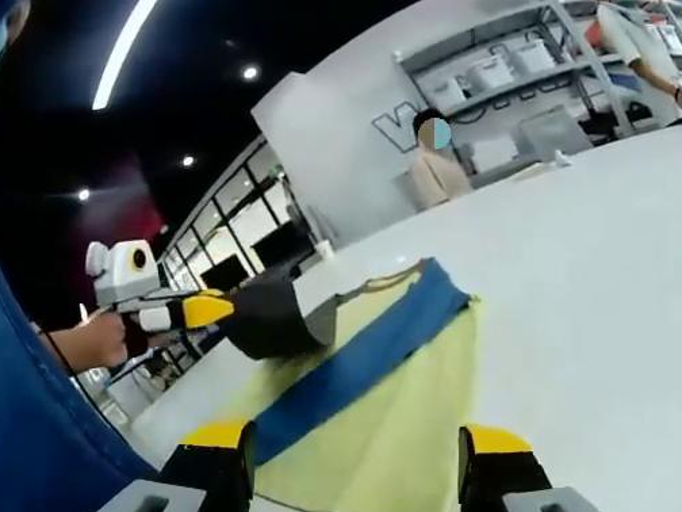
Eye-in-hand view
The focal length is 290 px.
Question: Report the depth difference of the point at (207, 232) with respect to the point at (558, 293). I need it in centimetres. Roughly is fine. Return JSON.
Answer: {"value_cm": 490}

Question: Report the depth difference of the point at (184, 230) with respect to the point at (548, 317). I need it in centimetres. Roughly is fine. Return JSON.
Answer: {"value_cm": 522}

Question: Report the depth difference of the point at (395, 190) with respect to the point at (539, 235). I need it in centimetres. Roughly is fine. Return JSON.
Answer: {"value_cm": 252}

